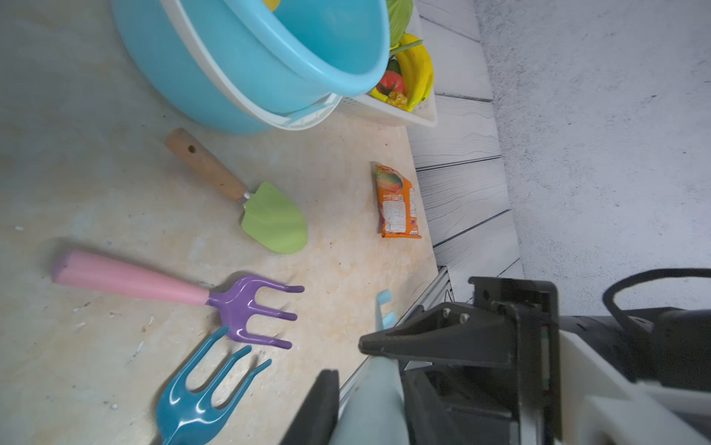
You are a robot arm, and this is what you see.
Input: In this image, which is closer: the surface at column 423, row 139 or the surface at column 205, row 53?
Output: The surface at column 205, row 53.
Input: Estimate the camera's range to the surface at column 197, row 198.
Output: 265 millimeters.
Input: Camera distance of the surface at column 314, row 273?
Output: 378 millimeters.
Input: What's the camera's distance to the surface at column 531, row 83?
Output: 625 millimeters.
Input: What's the range from the camera to the surface at column 271, row 106?
Output: 221 millimeters.
